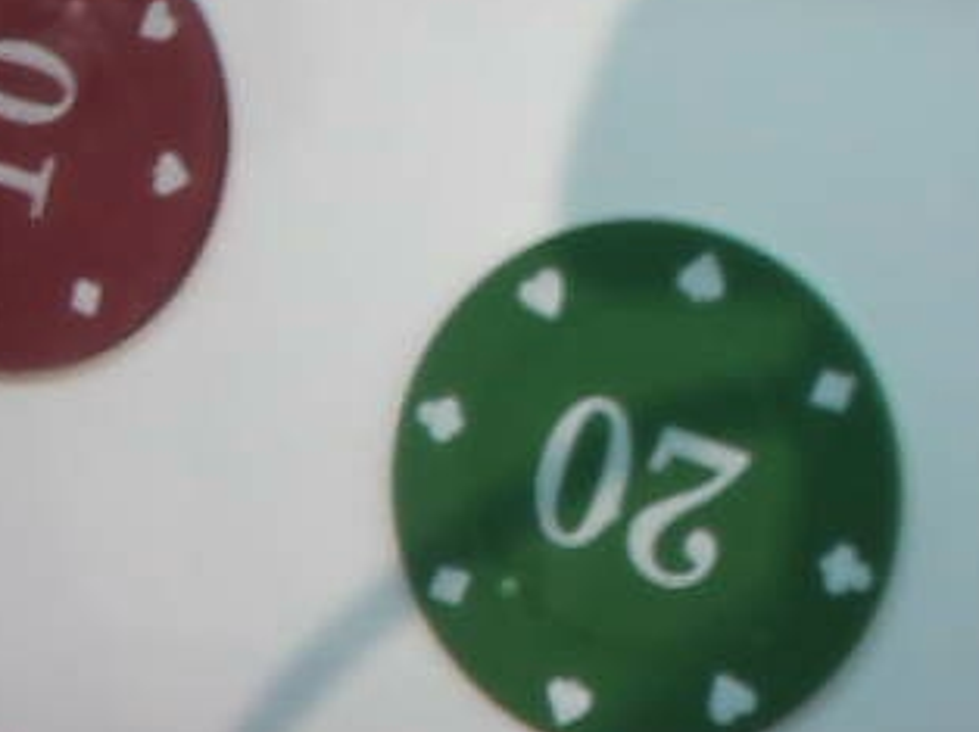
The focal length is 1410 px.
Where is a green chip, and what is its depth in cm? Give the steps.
Location: (646, 465)
Endpoints: (462, 305), (831, 672)
Size in the image = sqrt((831 - 462)^2 + (672 - 305)^2) = 520 px
True size ≈ 3.8 cm
Depth = focal length * true size / size in the image = 1410 * 3.8 / 520 = 10.3 cm
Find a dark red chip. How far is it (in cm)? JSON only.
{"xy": [29, 98], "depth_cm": 11.7}
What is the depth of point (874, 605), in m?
0.10
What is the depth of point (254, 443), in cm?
11.4
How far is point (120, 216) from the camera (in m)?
0.12
